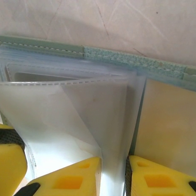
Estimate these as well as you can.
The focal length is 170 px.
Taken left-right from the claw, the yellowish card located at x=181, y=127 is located 3 centimeters to the right.
